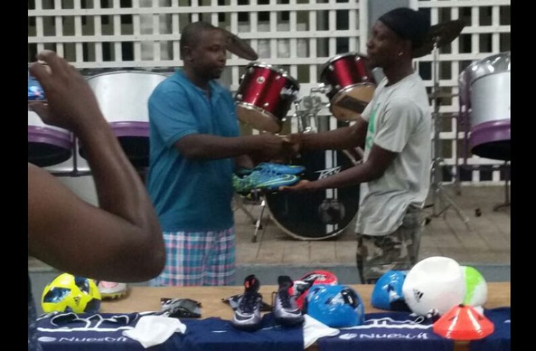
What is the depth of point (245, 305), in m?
4.735
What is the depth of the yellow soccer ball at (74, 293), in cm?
491.8
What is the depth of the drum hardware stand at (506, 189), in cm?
1019.5
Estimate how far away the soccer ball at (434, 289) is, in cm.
478.2
